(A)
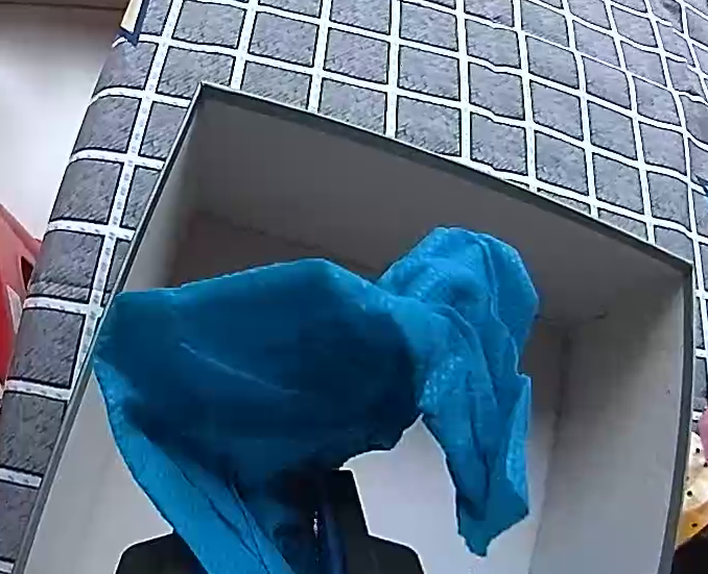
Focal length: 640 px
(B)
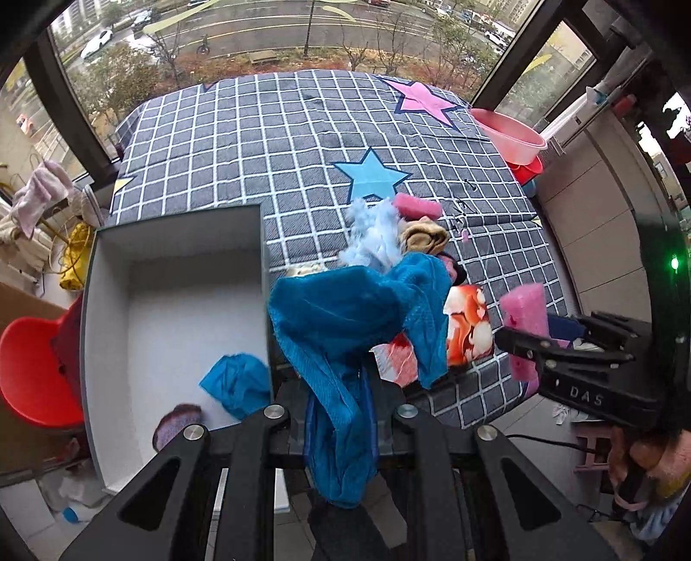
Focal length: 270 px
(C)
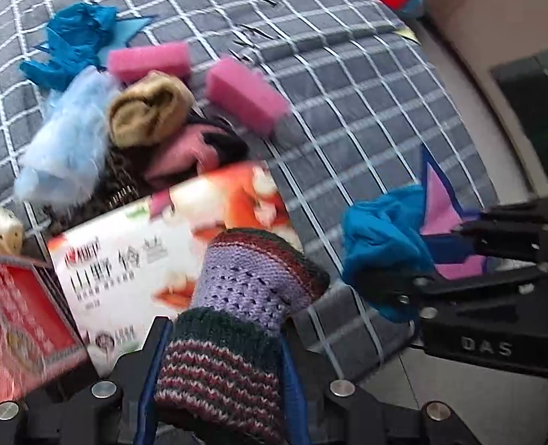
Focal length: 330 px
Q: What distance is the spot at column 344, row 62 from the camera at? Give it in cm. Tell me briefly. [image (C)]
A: Roughly 33.6 centimeters from the viewpoint.
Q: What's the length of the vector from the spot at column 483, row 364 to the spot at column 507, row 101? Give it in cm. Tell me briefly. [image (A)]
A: My estimate is 30.3 centimeters.
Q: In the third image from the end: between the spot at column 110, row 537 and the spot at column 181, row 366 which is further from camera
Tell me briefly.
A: The spot at column 110, row 537 is the farther one.
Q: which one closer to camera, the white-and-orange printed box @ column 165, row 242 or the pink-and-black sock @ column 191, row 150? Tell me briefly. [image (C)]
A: The white-and-orange printed box is nearer the lens.
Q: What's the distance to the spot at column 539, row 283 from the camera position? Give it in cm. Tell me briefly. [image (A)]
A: Estimated at 28.3 centimeters.
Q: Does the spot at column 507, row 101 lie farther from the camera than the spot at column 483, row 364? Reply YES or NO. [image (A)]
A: YES
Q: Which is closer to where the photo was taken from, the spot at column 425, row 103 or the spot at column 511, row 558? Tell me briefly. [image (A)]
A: The spot at column 511, row 558 is nearer.
